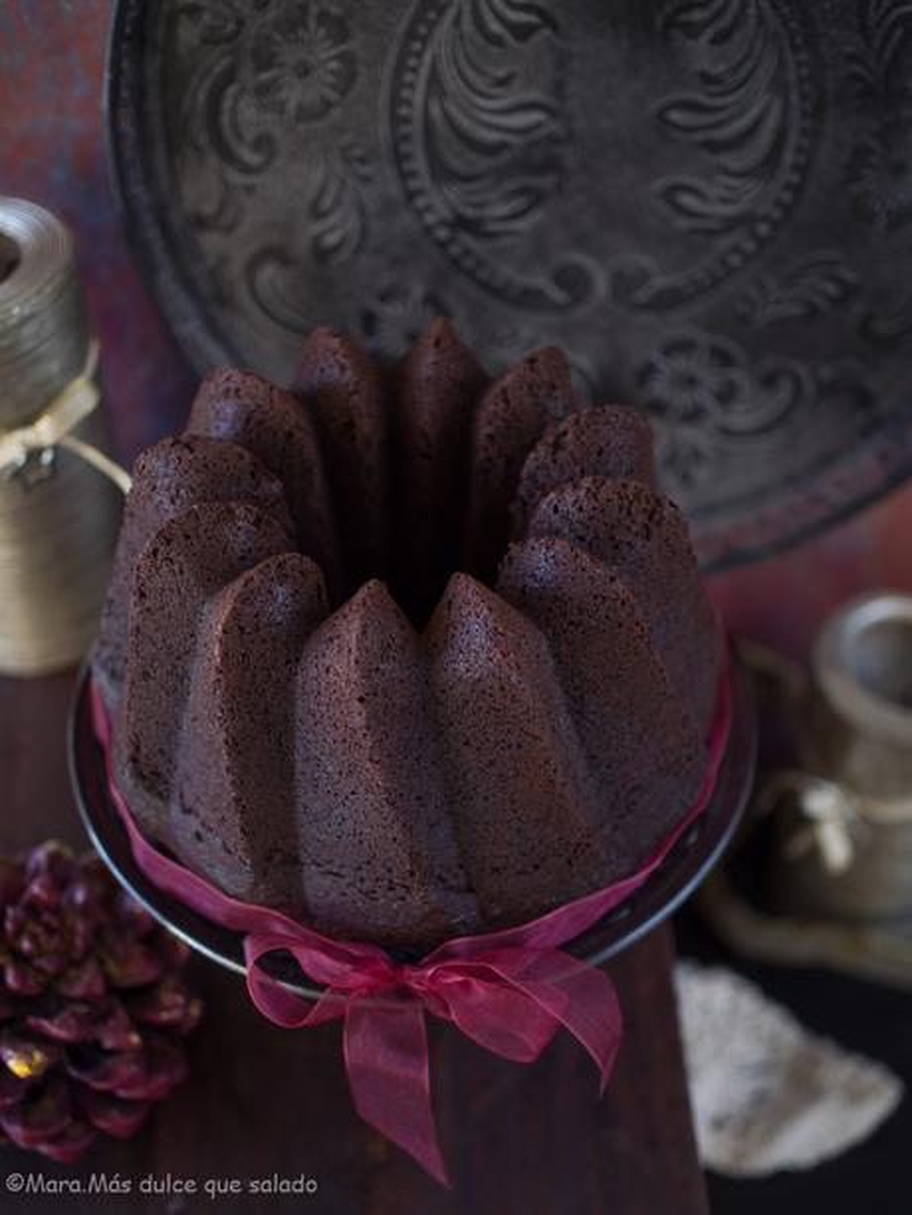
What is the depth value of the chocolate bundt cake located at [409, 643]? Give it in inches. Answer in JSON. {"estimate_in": 30}
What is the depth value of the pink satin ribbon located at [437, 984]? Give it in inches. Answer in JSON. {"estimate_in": 31}
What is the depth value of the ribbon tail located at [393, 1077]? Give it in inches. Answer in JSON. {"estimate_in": 31}
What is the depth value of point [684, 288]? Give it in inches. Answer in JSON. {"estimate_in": 38}
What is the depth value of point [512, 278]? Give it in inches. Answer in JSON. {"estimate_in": 38}
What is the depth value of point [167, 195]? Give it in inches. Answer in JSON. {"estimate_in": 36}
